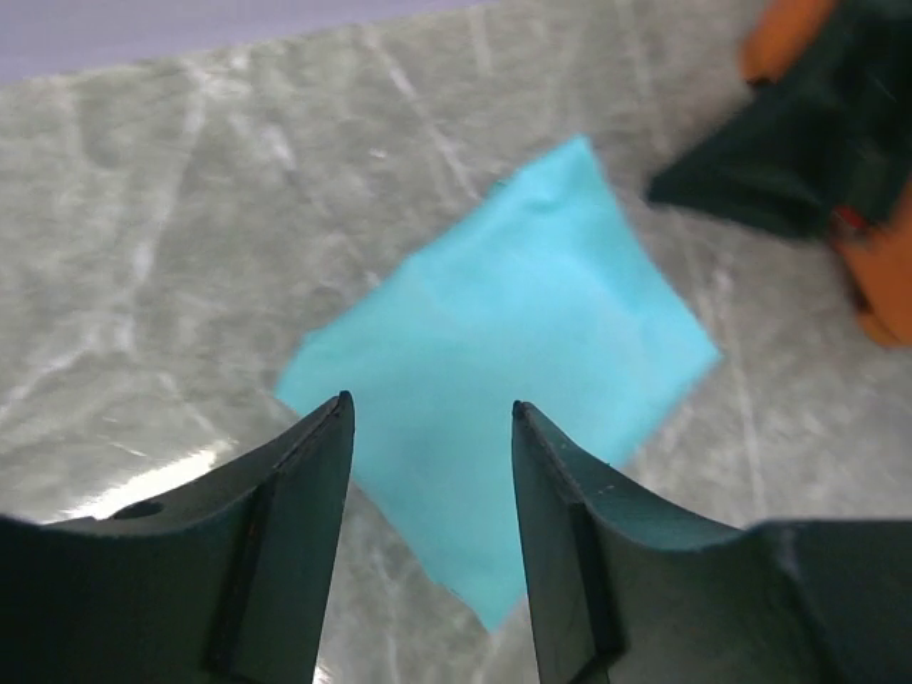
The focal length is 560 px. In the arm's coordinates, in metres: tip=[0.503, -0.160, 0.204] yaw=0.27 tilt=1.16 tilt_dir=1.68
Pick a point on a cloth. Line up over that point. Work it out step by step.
Cloth: at (539, 302)
Spot straight below the gripper: (334, 451)
Offset right in the picture ≈ 0.129 m
Offset up in the picture ≈ 0.102 m
Picture right, in the arm's axes = (cos(yaw), sin(yaw)) = (cos(0.27), sin(0.27)) = (0.964, 0.267)
Picture up, in the arm's axes = (-sin(yaw), cos(yaw)) = (-0.267, 0.964)
Move = offset right · picture right + offset up · picture up = 0.129 · (0.964, 0.267) + 0.102 · (-0.267, 0.964) = (0.097, 0.133) m
Goal = tip + move = (0.503, -0.160) + (0.097, 0.133) = (0.600, -0.027) m
Distance to move = √(0.097² + 0.133²) = 0.165 m
Lined up before moving (within 0.02 m)? 0.165 ≥ 0.02, so no
